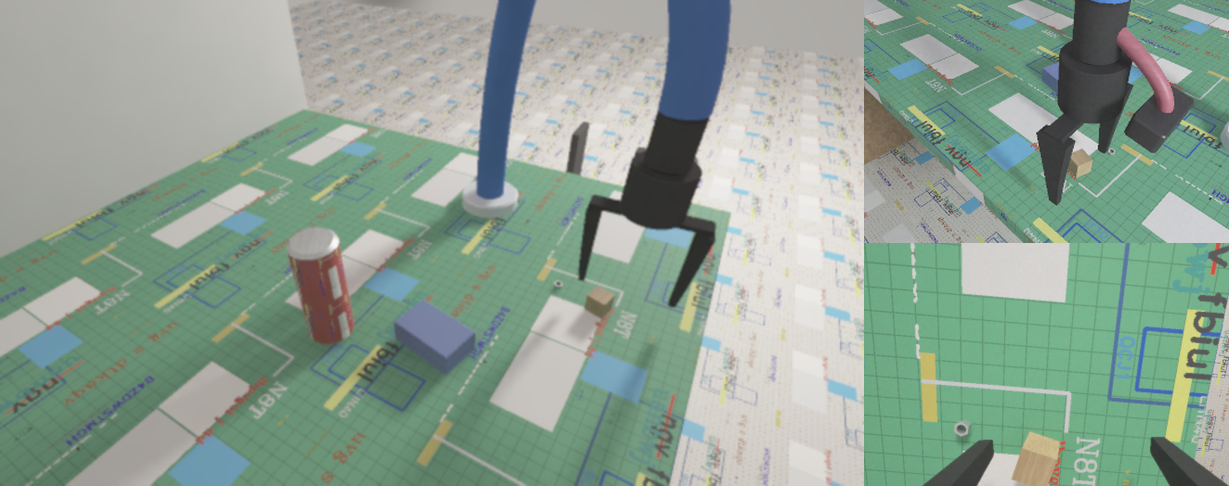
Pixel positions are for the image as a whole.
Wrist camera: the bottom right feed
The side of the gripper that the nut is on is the left.
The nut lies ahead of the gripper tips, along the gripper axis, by 2.5 cm.
